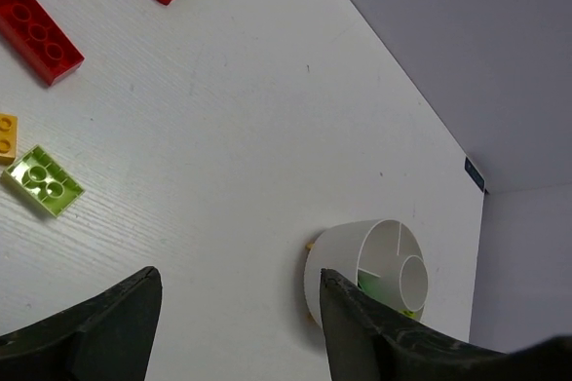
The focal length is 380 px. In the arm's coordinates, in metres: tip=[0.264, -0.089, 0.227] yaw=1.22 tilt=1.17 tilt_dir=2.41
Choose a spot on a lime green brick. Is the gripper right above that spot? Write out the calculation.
Lime green brick: at (36, 174)
Spot straight below the gripper: (72, 282)
Offset right in the image ≈ -0.035 m
Offset up in the image ≈ 0.081 m
Image right, in the arm's axes = (cos(yaw), sin(yaw)) = (cos(1.22), sin(1.22)) = (0.344, 0.939)
Image up, in the arm's axes = (-sin(yaw), cos(yaw)) = (-0.939, 0.344)
Move = offset right × image right + offset up × image up = -0.035 × (0.344, 0.939) + 0.081 × (-0.939, 0.344) = (-0.088, -0.005) m
Goal = tip + move = (0.264, -0.089) + (-0.088, -0.005) = (0.176, -0.094) m
Distance to move = √((-0.088)² + (-0.005)²) = 0.088 m
Lined up (within 0.02 m)? 0.088 ≥ 0.02, so no
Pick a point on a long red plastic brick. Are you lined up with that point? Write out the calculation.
Long red plastic brick: at (19, 17)
Spot straight below the gripper: (72, 282)
Offset right in the image ≈ -0.058 m
Offset up in the image ≈ 0.199 m
Image right, in the arm's axes = (cos(yaw), sin(yaw)) = (cos(1.22), sin(1.22)) = (0.344, 0.939)
Image up, in the arm's axes = (-sin(yaw), cos(yaw)) = (-0.939, 0.344)
Move = offset right × image right + offset up × image up = -0.058 × (0.344, 0.939) + 0.199 × (-0.939, 0.344) = (-0.207, 0.014) m
Goal = tip + move = (0.264, -0.089) + (-0.207, 0.014) = (0.057, -0.075) m
Distance to move = √((-0.207)² + 0.014²) = 0.207 m
Lined up (within 0.02 m)? 0.207 ≥ 0.02, so no
